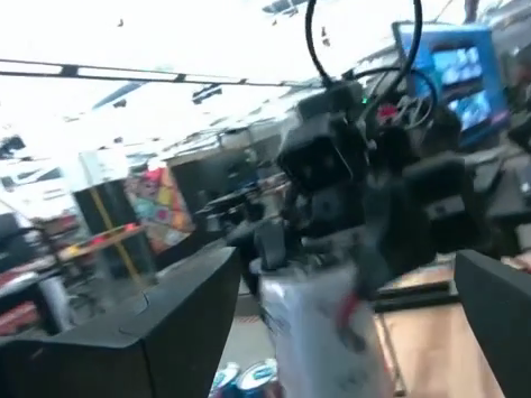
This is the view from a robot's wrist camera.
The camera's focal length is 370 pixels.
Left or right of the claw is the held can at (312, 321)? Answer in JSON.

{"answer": "left"}

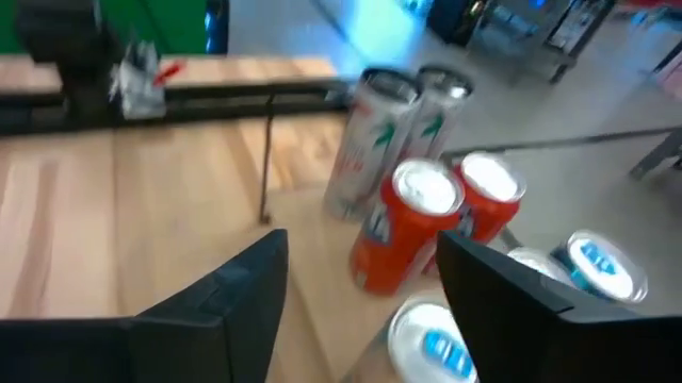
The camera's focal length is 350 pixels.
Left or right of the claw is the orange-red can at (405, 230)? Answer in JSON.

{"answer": "right"}

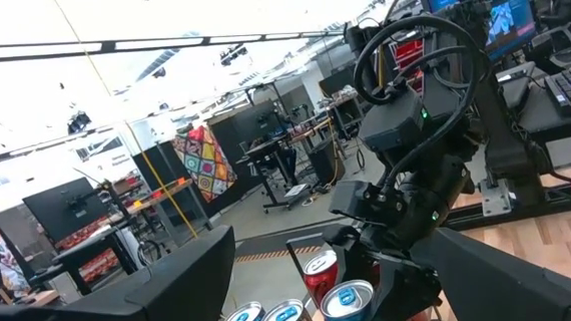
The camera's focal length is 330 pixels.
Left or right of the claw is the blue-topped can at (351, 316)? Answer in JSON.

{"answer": "right"}

